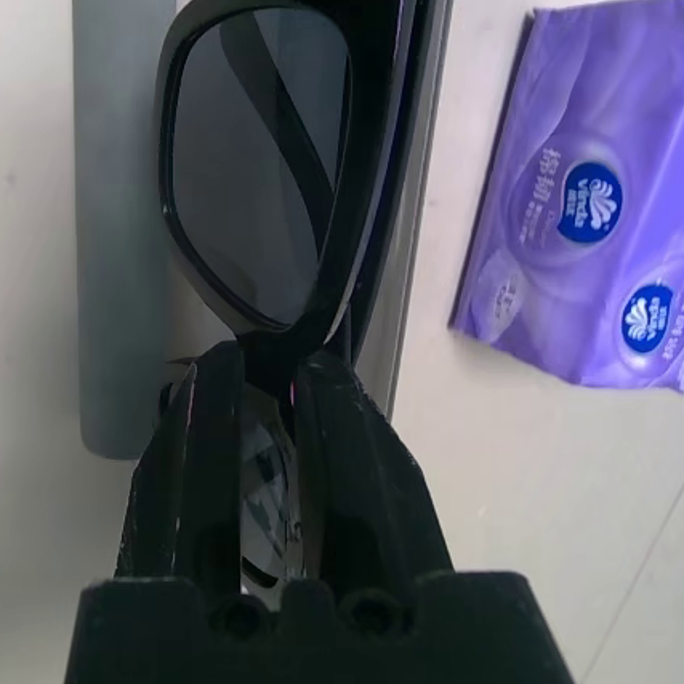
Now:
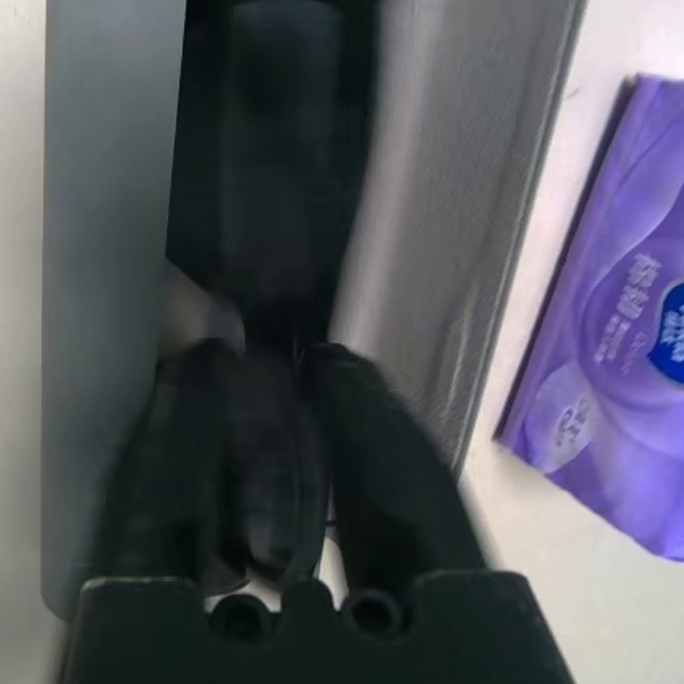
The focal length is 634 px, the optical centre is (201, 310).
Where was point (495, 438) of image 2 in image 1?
[450, 325]
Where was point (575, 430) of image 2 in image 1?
[509, 300]
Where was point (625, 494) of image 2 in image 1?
[548, 341]
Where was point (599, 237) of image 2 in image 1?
[516, 142]
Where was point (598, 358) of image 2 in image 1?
[522, 238]
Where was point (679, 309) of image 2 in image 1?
[576, 187]
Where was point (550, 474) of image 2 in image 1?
[493, 343]
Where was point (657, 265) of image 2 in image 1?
[558, 155]
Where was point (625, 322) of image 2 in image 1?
[539, 205]
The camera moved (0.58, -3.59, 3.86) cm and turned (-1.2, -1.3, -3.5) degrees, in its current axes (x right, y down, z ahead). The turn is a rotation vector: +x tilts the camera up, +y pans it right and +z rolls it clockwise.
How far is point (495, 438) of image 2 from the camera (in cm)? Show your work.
Match in image 1: (450, 325)
Lens distortion: small
Corrected for the turn = (450, 325) rotated by (1.2, 1.3, 3.5) degrees = (466, 328)
Disparity in y = 328 - 438 = -110 px
Pixels from centre = 328 - 310 = 18 px
Depth = (focal length · move down - pixels from centre · move ahead) / disparity = (634 · (-3.59) - 18 · 3.86) / (-110) = (-2276.06 - 69.48) / (-110) = -2345.54 / (-110) = 21.3 cm
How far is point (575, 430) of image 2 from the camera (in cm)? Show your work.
Match in image 1: (509, 300)
Lens distortion: small
Corrected for the turn = (509, 300) rotated by (1.2, 1.3, 3.5) degrees = (527, 306)
Disparity in y = 306 - 430 = -124 px
Pixels from centre = 306 - 310 = -4 px
Depth = (focal length · move down - pixels from centre · move ahead) / disparity = (634 · (-3.59) - (-4) · 3.86) / (-124) = (-2276.06 - (-15.44)) / (-124) = -2260.62 / (-124) = 18.2 cm
